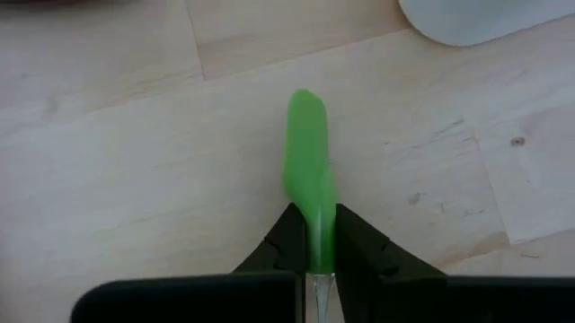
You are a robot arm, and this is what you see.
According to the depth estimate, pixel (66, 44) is 10.5 cm from the camera.
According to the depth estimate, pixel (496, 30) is 9.7 cm from the camera.
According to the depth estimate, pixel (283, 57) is 10.1 cm from the camera.
